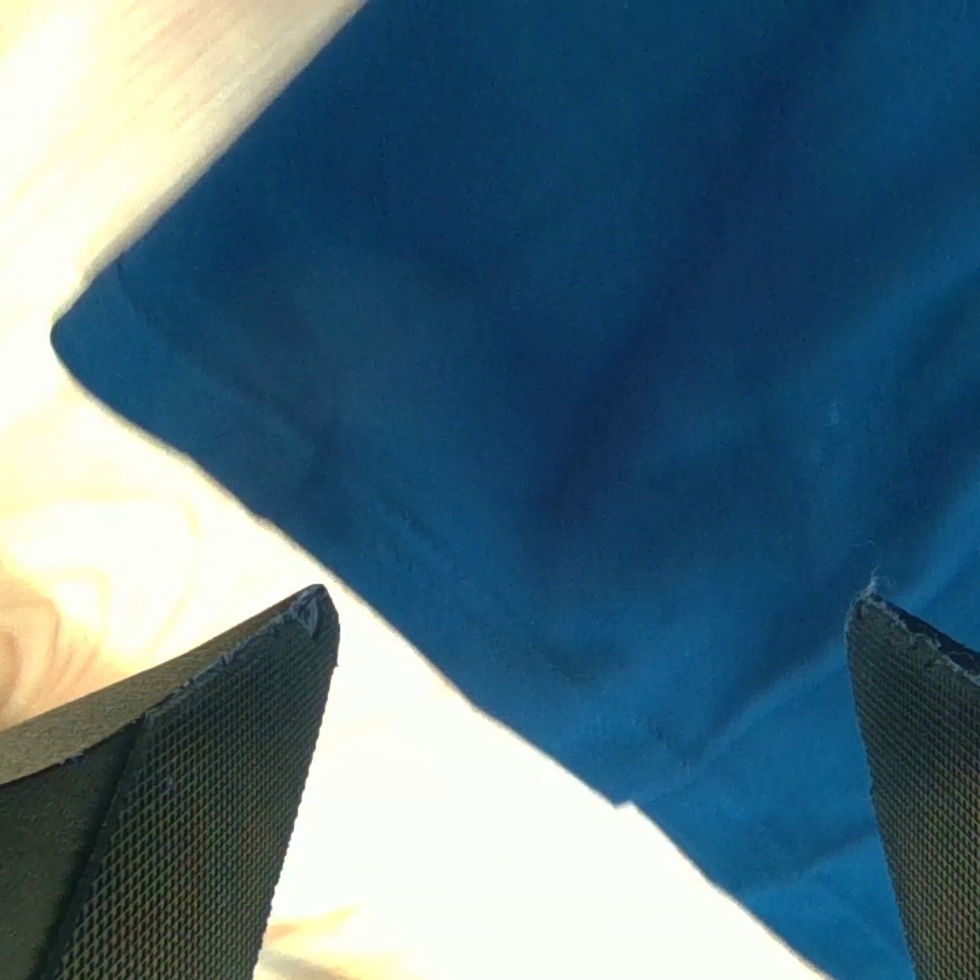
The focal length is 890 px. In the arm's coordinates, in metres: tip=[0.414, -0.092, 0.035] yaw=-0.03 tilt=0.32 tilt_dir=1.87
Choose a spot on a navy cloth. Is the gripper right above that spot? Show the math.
Navy cloth: pixel (685, 315)
Going straight down, the gripper lands at: (602, 530)
Error right in the picture ≈ 0.013 m
Error up in the picture ≈ 0.044 m
Picture right, in the arm's axes = (cos(yaw), sin(yaw)) = (cos(-0.03), sin(-0.03)) = (1.000, -0.030)
Picture up, in the arm's axes = (-sin(yaw), cos(yaw)) = (0.030, 1.000)
Move = error right * picture right + error up * picture up = 0.013 * (1.000, -0.030) + 0.044 * (0.030, 1.000) = (0.014, 0.044) m
Target = tip + move = (0.414, -0.092) + (0.014, 0.044) = (0.428, -0.048) m
Distance to move = sqrt(0.014^2 + 0.044^2) = 0.046 m
Lined up (within 0.02 m)? 0.046 >= 0.02, so no
